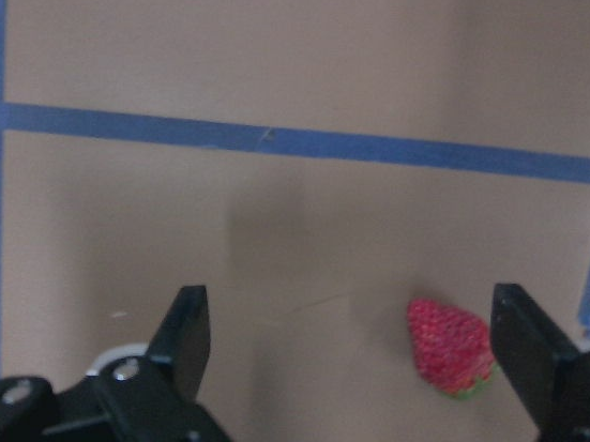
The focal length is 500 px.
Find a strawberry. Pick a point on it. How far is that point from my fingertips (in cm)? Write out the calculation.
Where the fingertips would meet: pixel (348, 304), depth ≈ 15.9 cm
Strawberry: pixel (451, 347), depth ≈ 17.5 cm
Ahead = object depth - fingertip depth = 17.5 - 15.9 = 1.6 cm
Right of the fingertips ≈ 3.7 cm
Down from the fingertips ≈ 1.9 cm
Distance = √(ahead² + right² + down²) = √(1.6² + 3.7² + 1.9²) = 4.5 cm
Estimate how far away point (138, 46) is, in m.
0.177
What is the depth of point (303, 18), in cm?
17.7
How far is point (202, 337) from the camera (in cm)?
14.0
